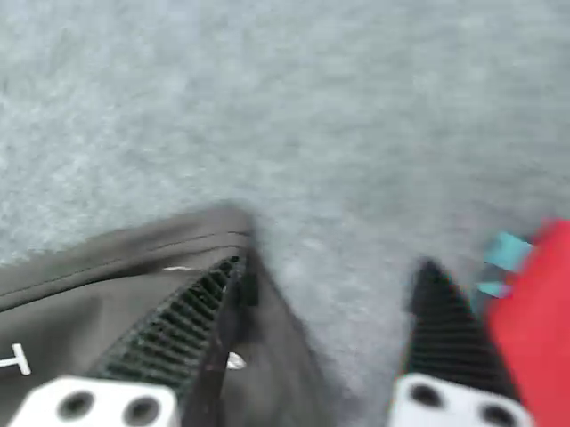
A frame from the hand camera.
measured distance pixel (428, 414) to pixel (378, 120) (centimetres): 12.8
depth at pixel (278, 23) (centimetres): 16.7
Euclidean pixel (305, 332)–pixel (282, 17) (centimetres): 14.1
